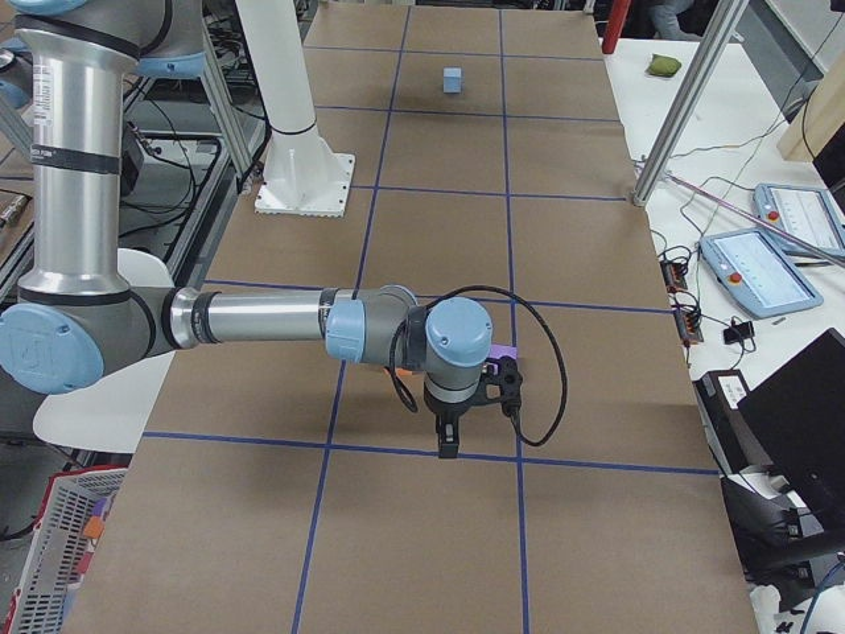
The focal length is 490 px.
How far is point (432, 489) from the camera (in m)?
0.973
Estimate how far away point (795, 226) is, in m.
1.509
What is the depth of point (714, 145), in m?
1.772
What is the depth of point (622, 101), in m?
1.928
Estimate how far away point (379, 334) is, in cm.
56.1
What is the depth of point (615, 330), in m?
1.188
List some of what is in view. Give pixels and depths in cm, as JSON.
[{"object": "green bean bag", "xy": [662, 65], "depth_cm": 201.8}, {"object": "white plastic basket", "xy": [58, 543], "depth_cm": 156.6}, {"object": "black monitor", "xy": [784, 519], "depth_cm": 98.7}, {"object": "aluminium frame post", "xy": [721, 24], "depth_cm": 101.8}, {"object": "red cylinder", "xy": [615, 21], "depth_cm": 202.6}]
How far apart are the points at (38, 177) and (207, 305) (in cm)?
24.7
